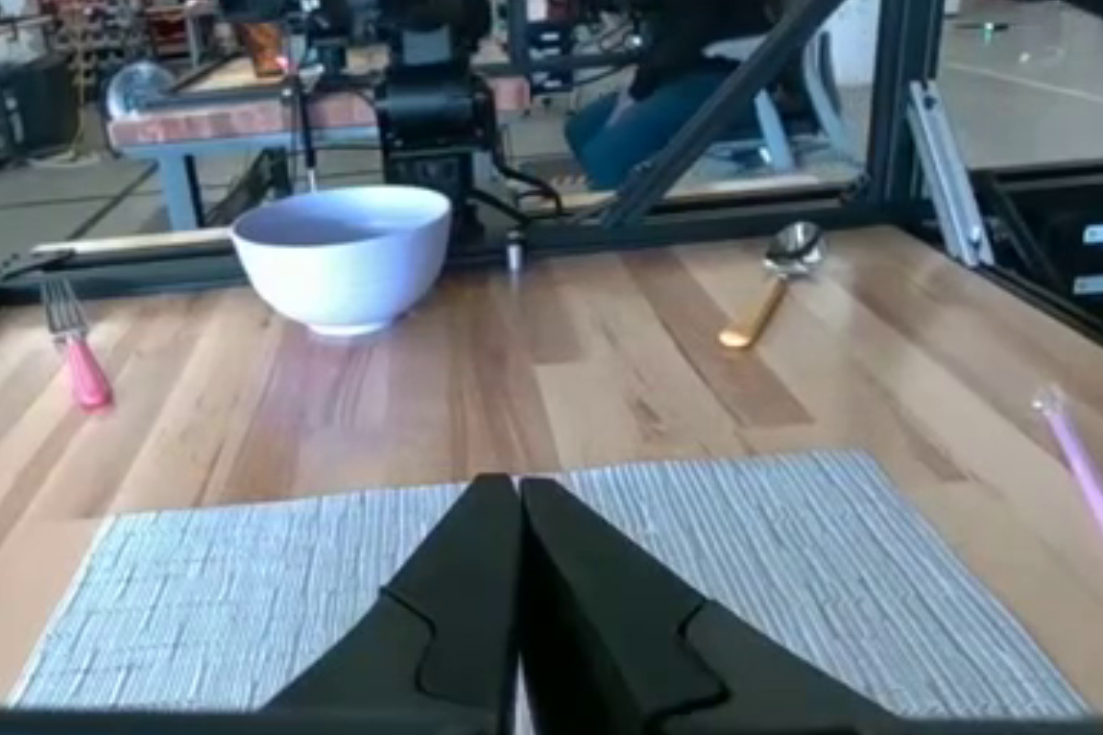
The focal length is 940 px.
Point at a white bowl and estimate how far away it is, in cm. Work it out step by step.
Location: (352, 275)
Edge pixels: (249, 278), (445, 245)
Size in pixels = sqrt((445 - 249)^2 + (278 - 245)^2) = 199 px
Real size ≈ 12.0 cm
Distance = focal length * real size / size in pixels = 940 * 12.0 / 199 = 56.7 cm
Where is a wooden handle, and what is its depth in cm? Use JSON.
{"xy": [741, 332], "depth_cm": 51.8}
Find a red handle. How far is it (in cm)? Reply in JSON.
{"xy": [87, 381], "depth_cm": 53.2}
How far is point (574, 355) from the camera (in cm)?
52.2
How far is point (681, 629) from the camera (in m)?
0.069
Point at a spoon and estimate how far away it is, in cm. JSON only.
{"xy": [793, 257], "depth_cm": 60.9}
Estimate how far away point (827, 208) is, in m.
0.657
